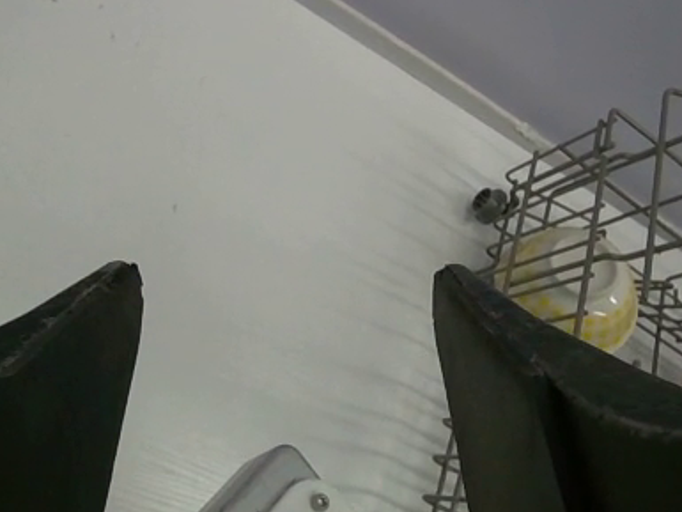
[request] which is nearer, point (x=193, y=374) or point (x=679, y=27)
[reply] It's point (x=193, y=374).
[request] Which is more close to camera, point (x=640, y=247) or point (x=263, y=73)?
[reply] Point (x=263, y=73), by the look of it.
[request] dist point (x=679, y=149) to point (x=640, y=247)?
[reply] Somewhere around 117 millimetres.
